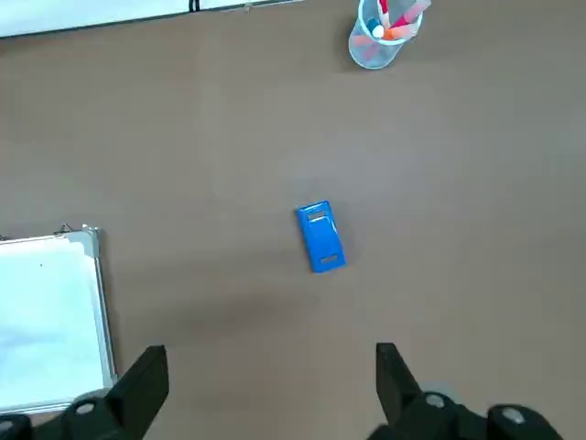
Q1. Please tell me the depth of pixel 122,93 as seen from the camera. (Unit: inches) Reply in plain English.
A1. Pixel 122,93 sits about 23.0 inches away.

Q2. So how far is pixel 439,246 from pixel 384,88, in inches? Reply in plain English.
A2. Estimated: 11.0 inches.

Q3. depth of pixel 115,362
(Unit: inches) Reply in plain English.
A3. 23.6 inches.

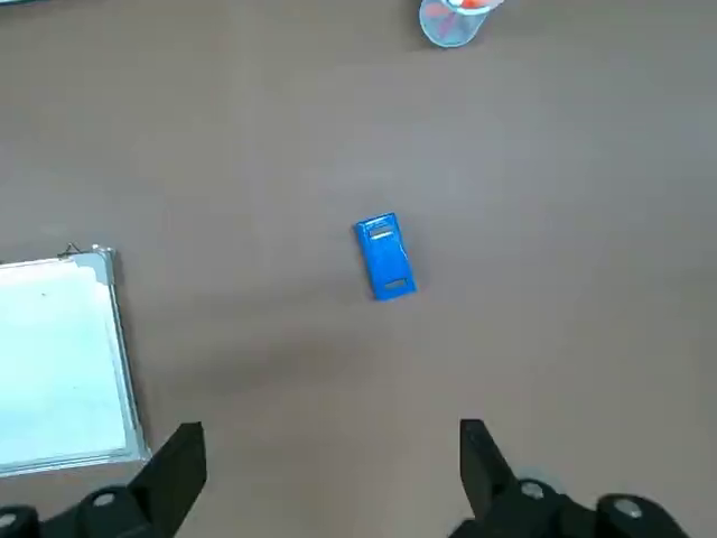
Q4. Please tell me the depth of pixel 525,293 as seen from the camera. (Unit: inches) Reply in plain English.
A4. Pixel 525,293 sits about 23.7 inches away.

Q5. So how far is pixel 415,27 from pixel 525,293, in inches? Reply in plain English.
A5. Estimated: 15.2 inches.

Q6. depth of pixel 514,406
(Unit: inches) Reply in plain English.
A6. 24.3 inches.

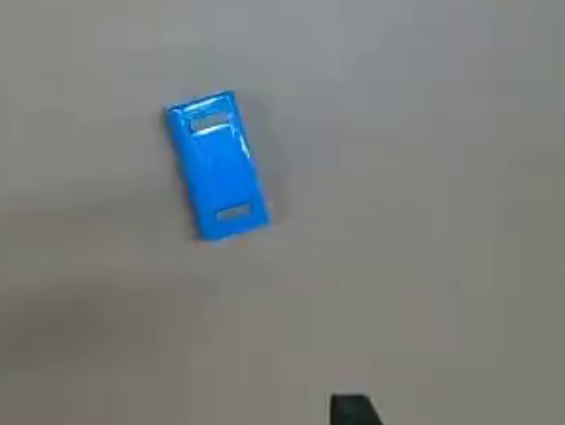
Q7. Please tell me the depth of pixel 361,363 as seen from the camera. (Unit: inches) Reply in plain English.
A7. Pixel 361,363 sits about 24.9 inches away.

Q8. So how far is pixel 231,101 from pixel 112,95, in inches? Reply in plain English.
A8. Estimated: 3.8 inches.

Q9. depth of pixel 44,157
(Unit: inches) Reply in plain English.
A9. 22.3 inches.

